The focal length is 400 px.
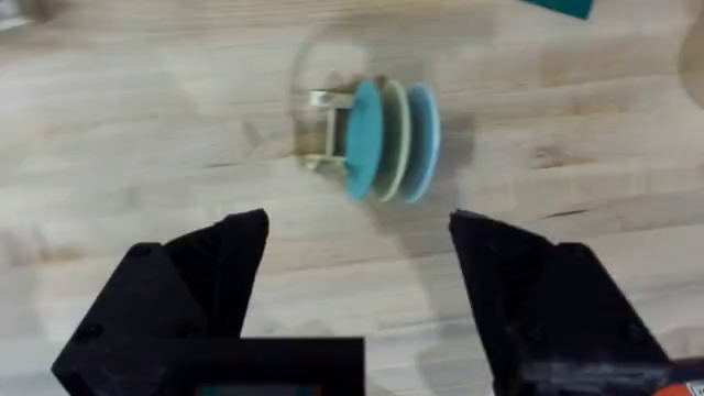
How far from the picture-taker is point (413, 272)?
0.485m

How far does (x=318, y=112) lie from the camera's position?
0.437m

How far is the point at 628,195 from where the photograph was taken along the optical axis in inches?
18.90

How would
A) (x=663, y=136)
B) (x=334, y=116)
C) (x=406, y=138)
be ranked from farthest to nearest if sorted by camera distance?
(x=663, y=136) > (x=334, y=116) > (x=406, y=138)

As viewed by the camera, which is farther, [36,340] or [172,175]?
[36,340]

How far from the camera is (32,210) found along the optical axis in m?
0.441

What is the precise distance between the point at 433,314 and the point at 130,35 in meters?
0.459

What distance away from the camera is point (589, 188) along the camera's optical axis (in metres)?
0.475

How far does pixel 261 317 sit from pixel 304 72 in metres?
0.292

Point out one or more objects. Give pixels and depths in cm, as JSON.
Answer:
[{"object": "cream plate", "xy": [395, 140], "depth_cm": 35.5}]

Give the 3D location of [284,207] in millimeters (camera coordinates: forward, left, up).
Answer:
(458, 82, -17)

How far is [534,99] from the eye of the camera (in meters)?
0.449

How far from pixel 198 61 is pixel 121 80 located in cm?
8.3

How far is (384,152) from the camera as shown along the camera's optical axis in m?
0.364

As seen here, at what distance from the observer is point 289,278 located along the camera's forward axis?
0.477m

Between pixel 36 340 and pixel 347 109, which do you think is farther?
pixel 36 340

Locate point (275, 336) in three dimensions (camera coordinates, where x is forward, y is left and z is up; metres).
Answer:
(0.492, 0.099, -0.176)

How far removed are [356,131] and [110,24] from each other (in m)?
0.273
